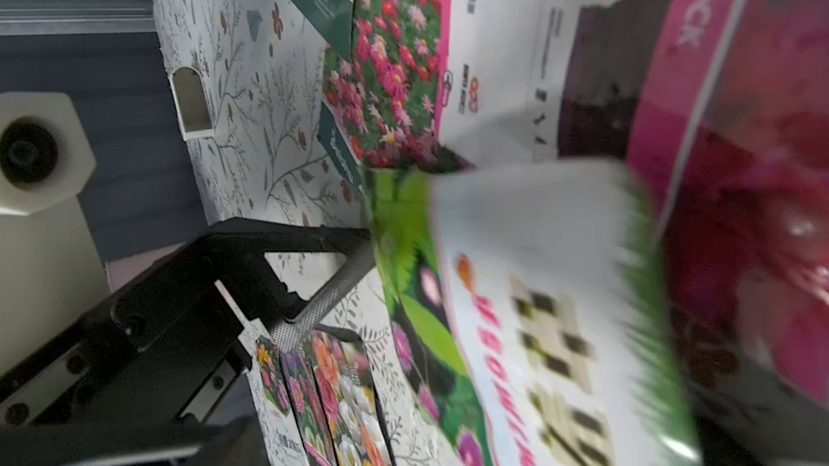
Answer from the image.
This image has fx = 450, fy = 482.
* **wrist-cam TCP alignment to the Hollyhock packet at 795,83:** 5cm to the right / 7cm up
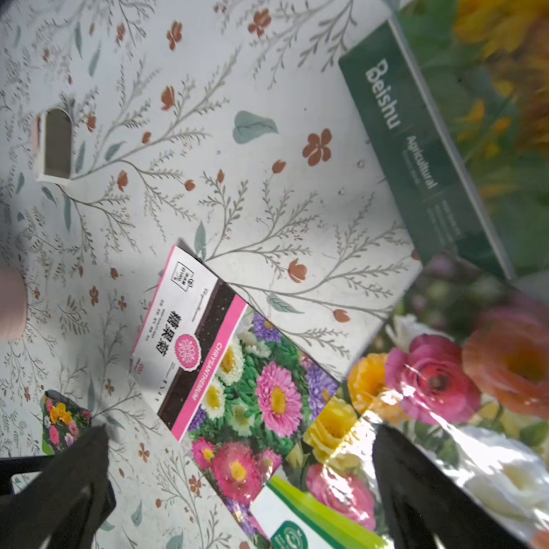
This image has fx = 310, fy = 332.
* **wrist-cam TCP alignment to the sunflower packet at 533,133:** 10cm to the right / 8cm up
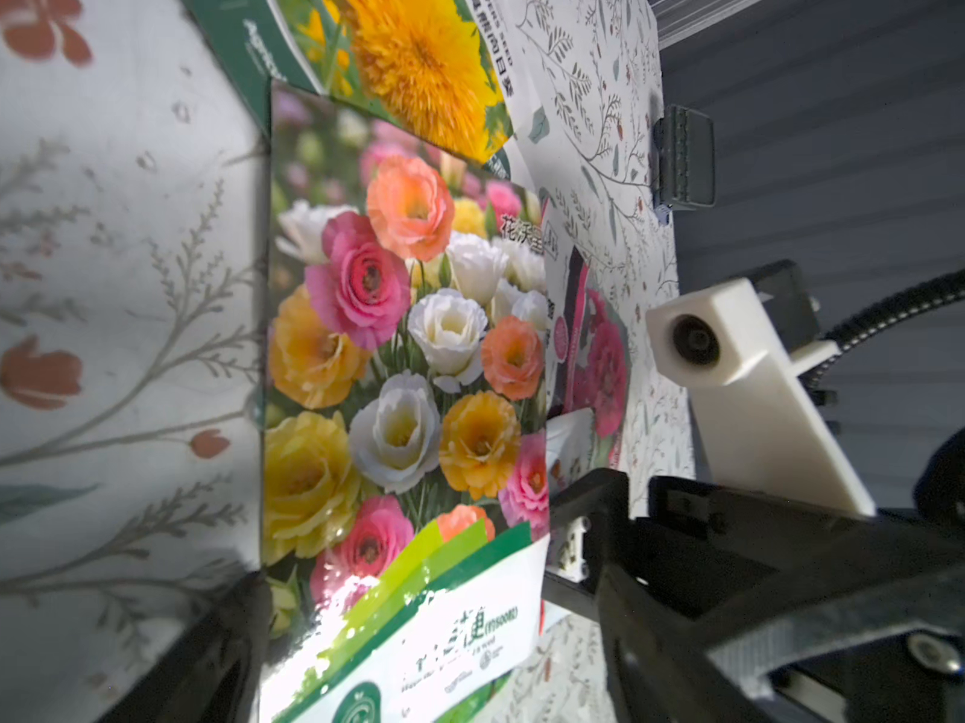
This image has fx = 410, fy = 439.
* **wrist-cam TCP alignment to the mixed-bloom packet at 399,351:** 1cm to the left / 3cm up
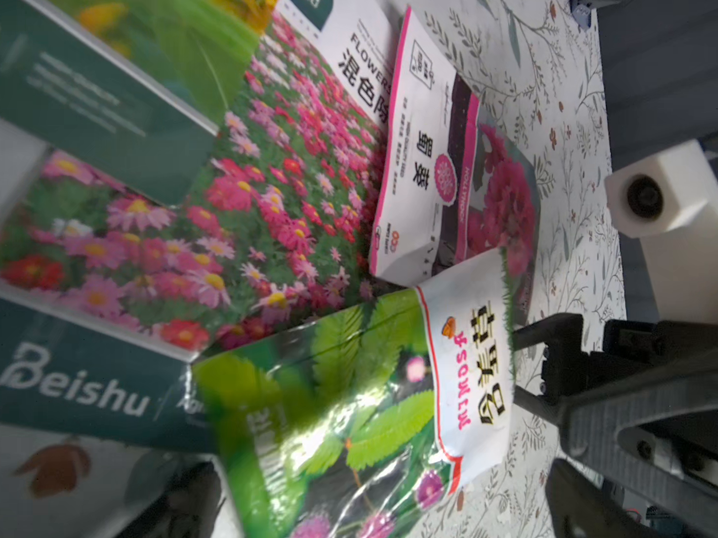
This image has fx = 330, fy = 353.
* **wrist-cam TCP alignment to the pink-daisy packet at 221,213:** 5cm to the left / 6cm up
